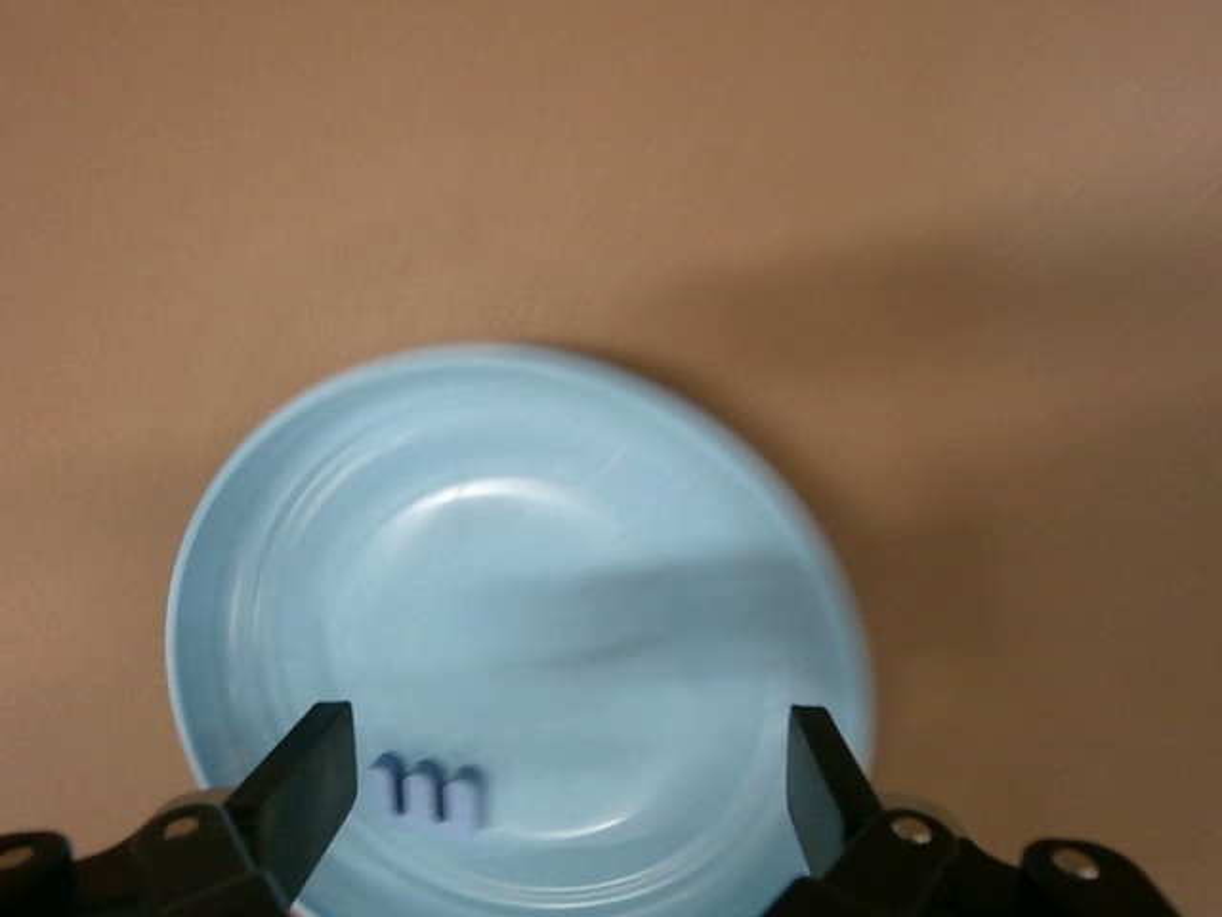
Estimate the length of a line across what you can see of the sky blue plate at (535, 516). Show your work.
Physical span ≈ 19.3 cm
Opposite edges: (167, 632), (862, 632)
Span in the image = 862 - 167 = 695 px
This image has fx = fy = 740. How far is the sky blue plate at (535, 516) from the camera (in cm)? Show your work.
Depth = focal length · physical span / span in the image = 740 · 19.3 / 695 = 20.5 cm
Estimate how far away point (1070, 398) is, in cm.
18.8
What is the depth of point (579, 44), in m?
0.19
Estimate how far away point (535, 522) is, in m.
0.21
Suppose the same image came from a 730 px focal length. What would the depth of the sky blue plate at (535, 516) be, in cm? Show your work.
Depth = focal length · physical span / span in the image = 730 · 19.3 / 695 = 20.3 cm
